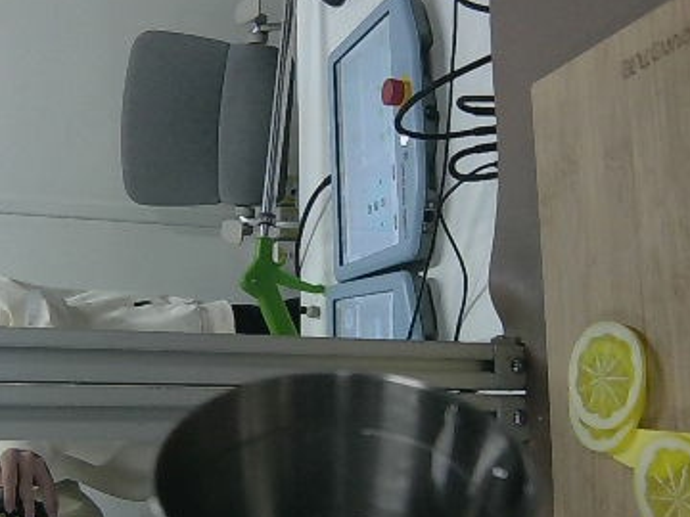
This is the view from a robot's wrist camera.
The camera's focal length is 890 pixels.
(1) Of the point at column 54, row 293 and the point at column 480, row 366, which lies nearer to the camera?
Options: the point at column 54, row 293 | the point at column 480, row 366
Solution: the point at column 480, row 366
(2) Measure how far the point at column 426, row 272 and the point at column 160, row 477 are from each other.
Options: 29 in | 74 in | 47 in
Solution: 29 in
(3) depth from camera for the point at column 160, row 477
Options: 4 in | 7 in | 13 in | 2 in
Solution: 7 in
